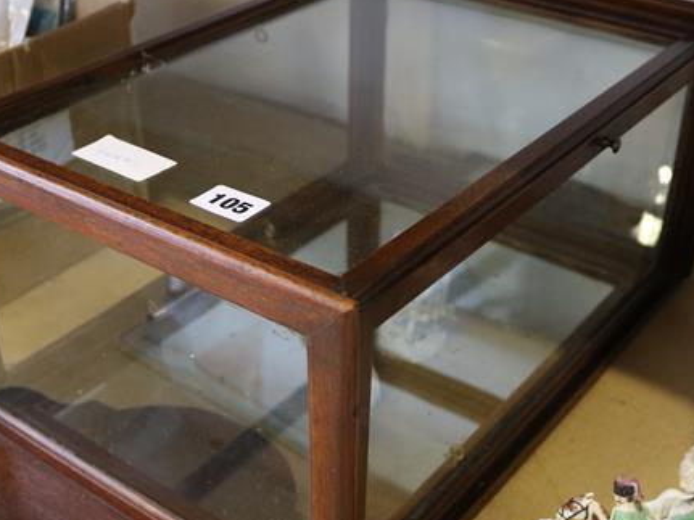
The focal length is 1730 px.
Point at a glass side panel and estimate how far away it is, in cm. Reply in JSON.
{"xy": [342, 110], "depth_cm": 110.9}
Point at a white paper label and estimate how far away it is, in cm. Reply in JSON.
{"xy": [124, 158], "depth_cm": 93.3}
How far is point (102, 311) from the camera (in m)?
1.114
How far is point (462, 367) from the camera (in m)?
1.118
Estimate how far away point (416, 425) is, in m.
1.045
